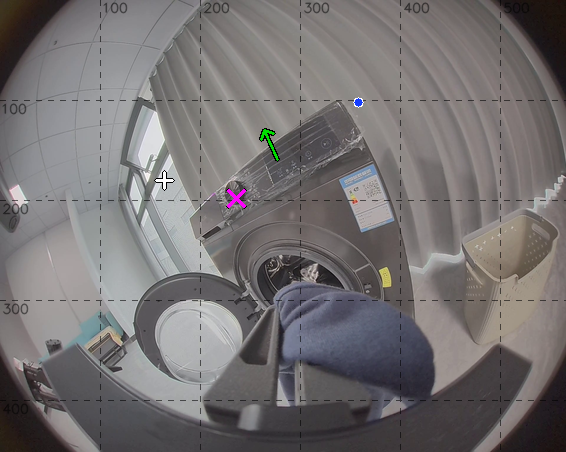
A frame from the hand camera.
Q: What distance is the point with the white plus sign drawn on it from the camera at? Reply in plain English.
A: The range from the camera to the point with the white plus sign drawn on it is 1817 millimetres.
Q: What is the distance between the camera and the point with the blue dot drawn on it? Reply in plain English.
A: The estimated depth of the point with the blue dot drawn on it from the camera is 562 millimetres.
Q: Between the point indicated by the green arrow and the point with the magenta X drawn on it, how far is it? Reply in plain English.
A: The point with the magenta X drawn on it and the point indicated by the green arrow sit about 682 millimetres from each other.
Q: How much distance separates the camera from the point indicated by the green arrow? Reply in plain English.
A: The image puts the point indicated by the green arrow at a depth of 814 millimetres.
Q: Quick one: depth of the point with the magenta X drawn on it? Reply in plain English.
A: The camera sees the point with the magenta X drawn on it at a depth of 350 millimetres.
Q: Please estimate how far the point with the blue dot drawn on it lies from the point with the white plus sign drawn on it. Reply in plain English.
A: The point with the blue dot drawn on it and the point with the white plus sign drawn on it sit about 2425 millimetres from each other.
